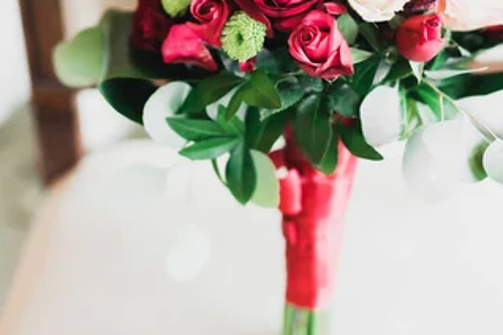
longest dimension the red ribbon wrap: Taking its longest dimension, the red ribbon wrap measures about 11cm.
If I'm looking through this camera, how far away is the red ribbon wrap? The camera's distance to the red ribbon wrap comes out to 75cm.
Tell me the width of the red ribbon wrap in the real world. For the red ribbon wrap, the width is 4cm.
